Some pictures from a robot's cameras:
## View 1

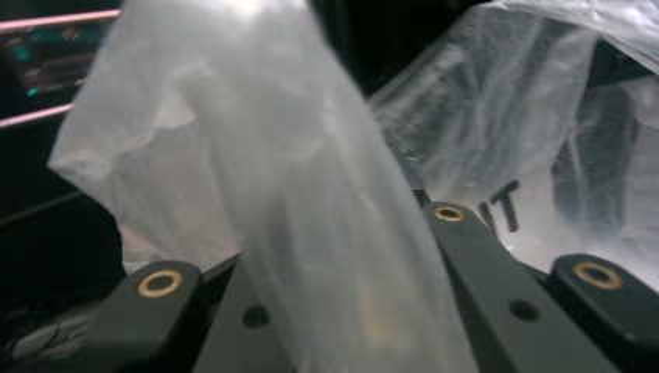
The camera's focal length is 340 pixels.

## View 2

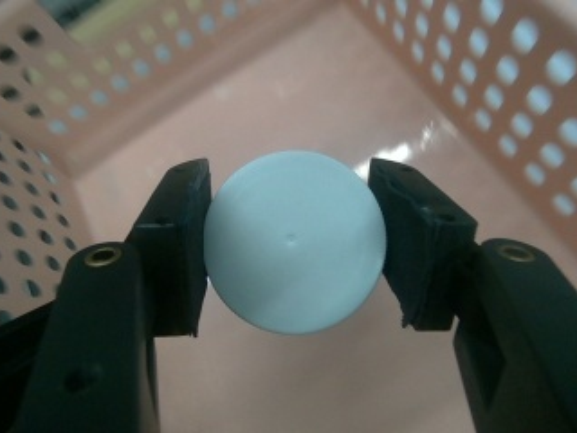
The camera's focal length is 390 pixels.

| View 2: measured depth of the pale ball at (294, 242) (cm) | 9.4 |
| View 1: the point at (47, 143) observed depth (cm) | 124.6 |
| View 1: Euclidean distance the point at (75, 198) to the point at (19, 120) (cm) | 56.9 |
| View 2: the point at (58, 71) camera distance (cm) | 20.1 |
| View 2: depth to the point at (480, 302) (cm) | 7.7 |
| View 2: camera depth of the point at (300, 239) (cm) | 9.4 |
